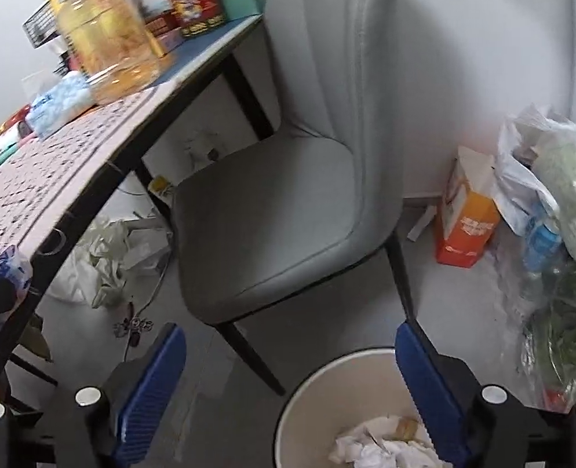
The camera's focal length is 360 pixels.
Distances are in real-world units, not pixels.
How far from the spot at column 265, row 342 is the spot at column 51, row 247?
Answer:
My estimate is 79.1 cm.
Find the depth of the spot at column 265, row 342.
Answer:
About 95.7 cm from the camera.
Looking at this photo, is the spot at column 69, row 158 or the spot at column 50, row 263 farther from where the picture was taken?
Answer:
The spot at column 69, row 158 lies farther out.
